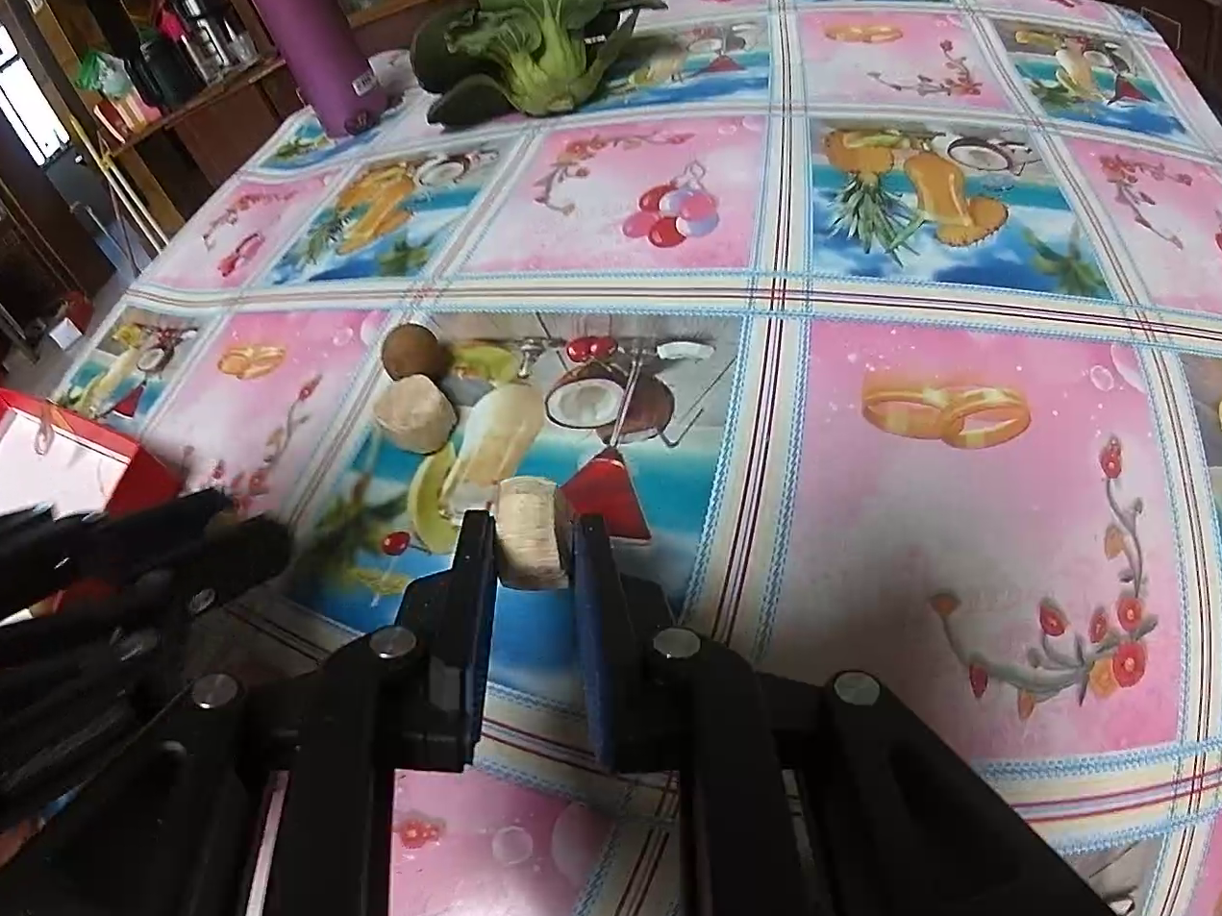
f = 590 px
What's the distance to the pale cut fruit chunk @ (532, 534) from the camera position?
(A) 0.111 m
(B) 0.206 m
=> A
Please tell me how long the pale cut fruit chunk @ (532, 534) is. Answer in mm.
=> 23 mm
